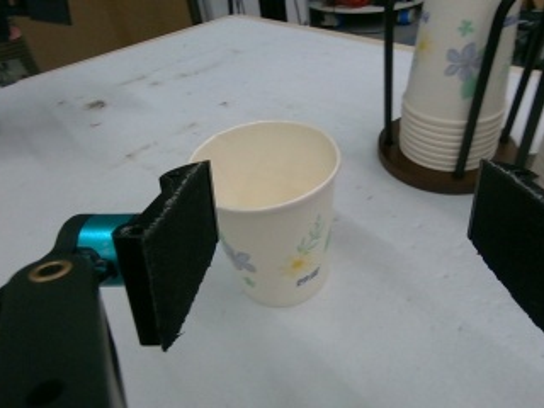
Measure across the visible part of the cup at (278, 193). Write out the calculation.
Actual size: about 9.8 cm
Edges: (252, 122), (315, 293)
Apparent size = sqrt((315 - 252)^2 + (293 - 122)^2) = 182 px
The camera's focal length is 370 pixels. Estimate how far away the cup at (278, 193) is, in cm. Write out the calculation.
Depth = focal length * actual size / apparent size = 370 * 9.8 / 182 = 19.9 cm
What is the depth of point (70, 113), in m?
0.419
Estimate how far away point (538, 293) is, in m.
0.070
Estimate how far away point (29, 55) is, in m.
1.569
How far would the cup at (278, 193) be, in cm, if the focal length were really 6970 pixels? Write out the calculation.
Depth = focal length * actual size / apparent size = 6970 * 9.8 / 182 = 375.3 cm
